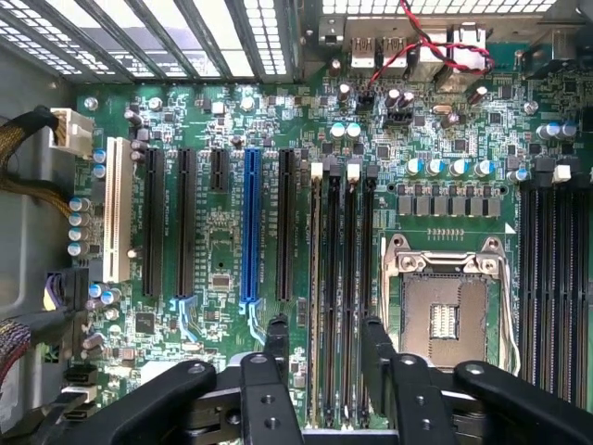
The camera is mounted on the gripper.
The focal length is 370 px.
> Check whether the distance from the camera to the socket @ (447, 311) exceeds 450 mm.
No.
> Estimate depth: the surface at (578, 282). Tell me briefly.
Its depth is about 214 mm.
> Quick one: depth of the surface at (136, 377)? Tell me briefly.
About 229 mm.
